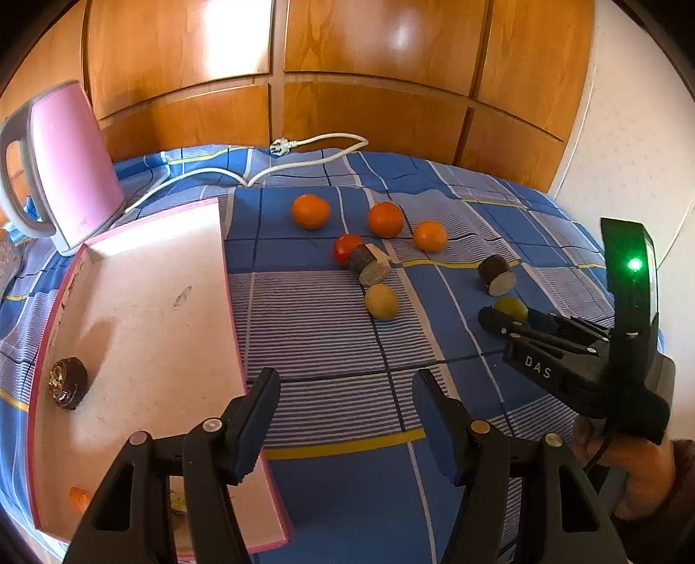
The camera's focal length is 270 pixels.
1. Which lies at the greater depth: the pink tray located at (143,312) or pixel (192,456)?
The pink tray located at (143,312)
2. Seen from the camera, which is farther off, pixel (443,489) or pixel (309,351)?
Pixel (309,351)
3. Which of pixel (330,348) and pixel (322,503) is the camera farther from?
Pixel (330,348)
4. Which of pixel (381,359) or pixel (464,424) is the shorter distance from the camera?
Pixel (464,424)
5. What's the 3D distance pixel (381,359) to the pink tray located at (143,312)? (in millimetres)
Approximately 196 millimetres
